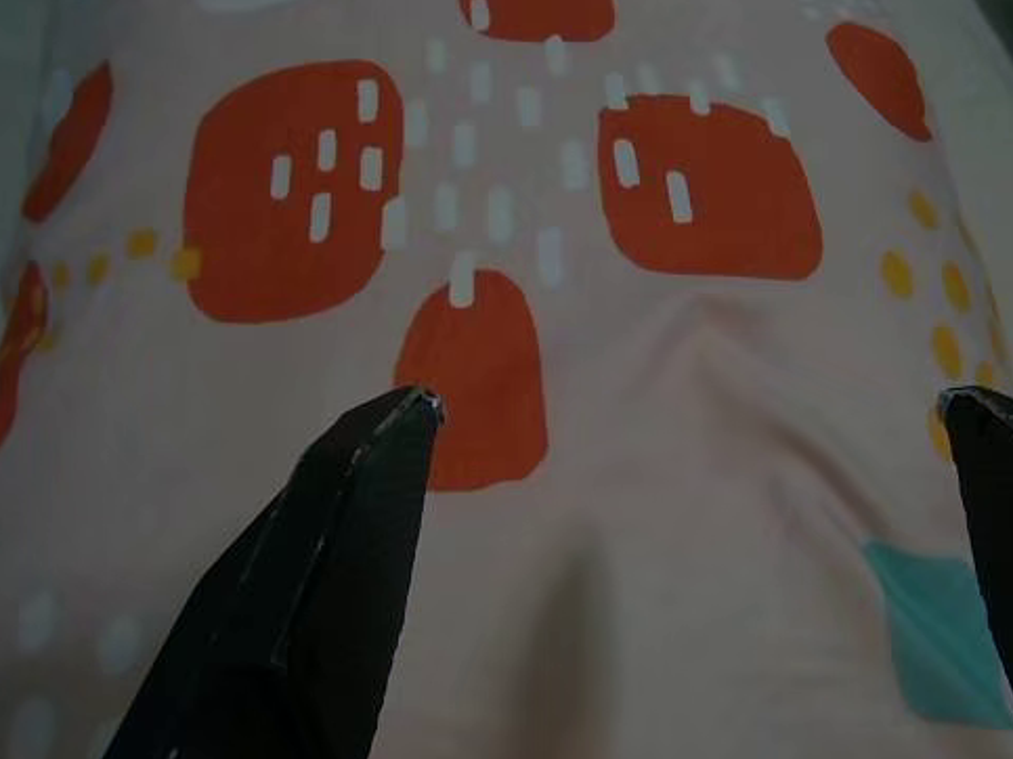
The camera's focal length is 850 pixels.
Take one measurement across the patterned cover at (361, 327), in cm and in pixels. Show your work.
Actual size ≈ 31.5 cm
Opposite edges: (3, 327), (999, 327)
Size in pixels = 999 - 3 = 996 px
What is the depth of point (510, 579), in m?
0.201
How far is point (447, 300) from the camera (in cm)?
22.5
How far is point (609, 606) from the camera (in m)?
0.203
